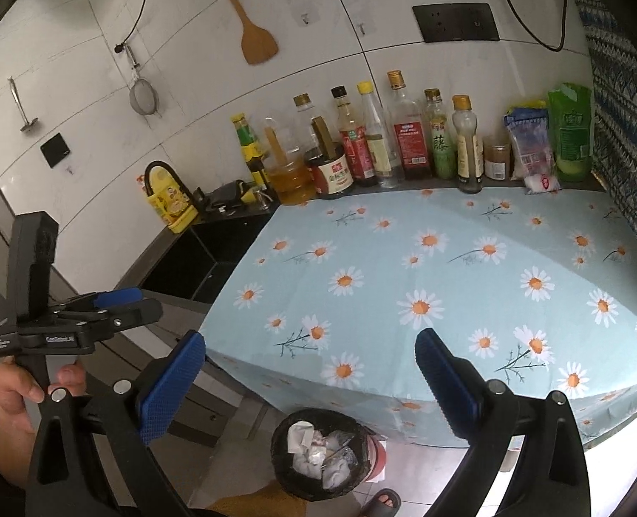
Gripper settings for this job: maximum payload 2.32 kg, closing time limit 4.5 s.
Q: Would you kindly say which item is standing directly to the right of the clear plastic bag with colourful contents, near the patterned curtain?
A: A green pouch
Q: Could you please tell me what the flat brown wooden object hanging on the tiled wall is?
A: A wooden spatula
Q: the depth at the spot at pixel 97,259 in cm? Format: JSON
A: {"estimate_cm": 61.1}
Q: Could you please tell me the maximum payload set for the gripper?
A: 2.32 kg
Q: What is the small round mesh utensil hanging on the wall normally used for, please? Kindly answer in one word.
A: Straining
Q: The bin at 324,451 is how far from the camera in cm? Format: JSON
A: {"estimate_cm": 52.8}
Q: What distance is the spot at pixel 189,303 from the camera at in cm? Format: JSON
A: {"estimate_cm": 52.3}
